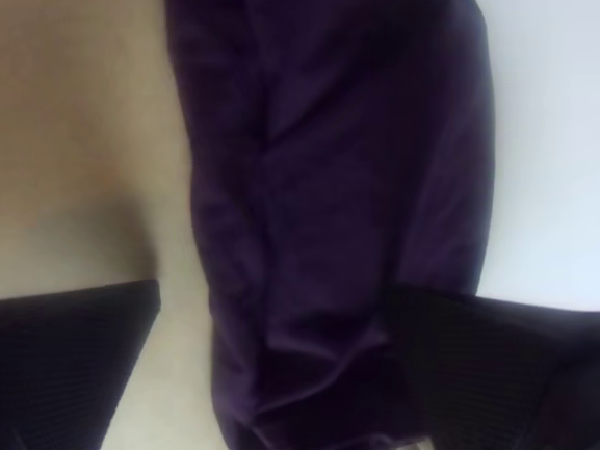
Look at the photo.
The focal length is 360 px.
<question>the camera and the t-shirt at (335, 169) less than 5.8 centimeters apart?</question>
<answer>No.</answer>
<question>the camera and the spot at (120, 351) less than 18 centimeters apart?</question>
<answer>Yes.</answer>
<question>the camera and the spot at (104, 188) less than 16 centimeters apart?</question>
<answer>Yes.</answer>
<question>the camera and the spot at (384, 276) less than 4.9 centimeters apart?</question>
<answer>No.</answer>
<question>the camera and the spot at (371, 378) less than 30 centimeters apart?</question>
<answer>Yes.</answer>
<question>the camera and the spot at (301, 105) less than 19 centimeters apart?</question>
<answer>Yes.</answer>
